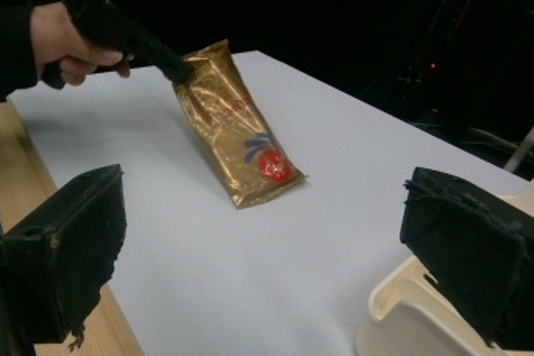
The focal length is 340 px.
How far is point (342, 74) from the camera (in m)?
1.495
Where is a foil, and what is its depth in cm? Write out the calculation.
Position in the image: (258, 172)
Edges: (191, 54), (273, 197)
Size in pixels = sqrt((273 - 191)**2 + (197 - 54)**2) = 165 px
True size ~ 18.3 cm
Depth = focal length * true size / size in pixels = 340 * 18.3 / 165 = 37.7 cm
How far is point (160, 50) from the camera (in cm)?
34.5
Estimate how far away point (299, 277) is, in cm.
28.1
